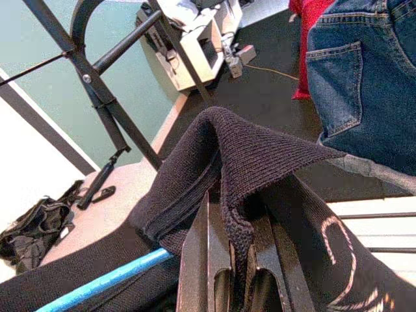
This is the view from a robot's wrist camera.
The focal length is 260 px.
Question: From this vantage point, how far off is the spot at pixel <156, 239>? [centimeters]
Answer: That's 11.8 centimeters.

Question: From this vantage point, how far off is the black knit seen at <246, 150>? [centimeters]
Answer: That's 7.5 centimeters.

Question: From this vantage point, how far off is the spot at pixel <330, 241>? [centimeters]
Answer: That's 8.6 centimeters.

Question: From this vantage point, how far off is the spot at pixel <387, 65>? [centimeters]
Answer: That's 26.1 centimeters.

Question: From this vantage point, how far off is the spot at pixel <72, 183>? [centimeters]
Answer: That's 129.0 centimeters.

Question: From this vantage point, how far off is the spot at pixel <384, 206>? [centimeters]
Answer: That's 90.6 centimeters.

